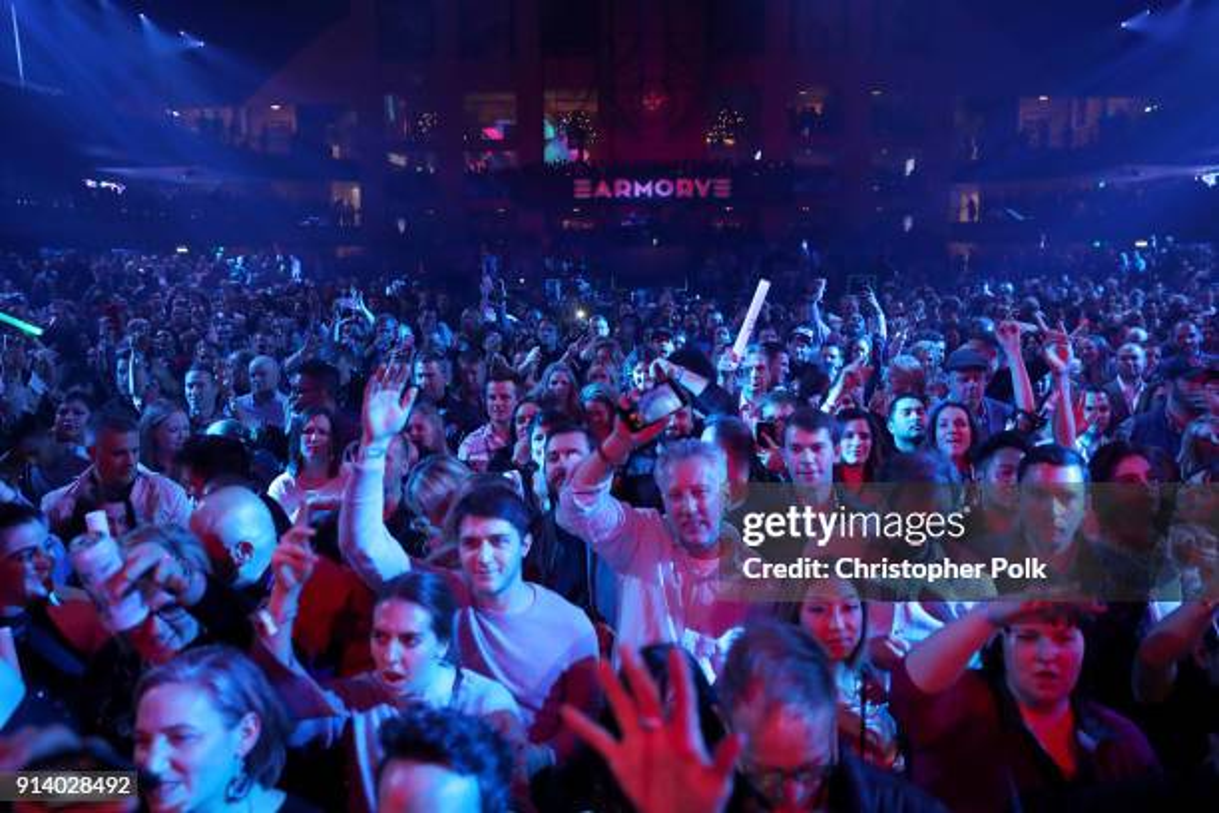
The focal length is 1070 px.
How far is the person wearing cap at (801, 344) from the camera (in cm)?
906.2
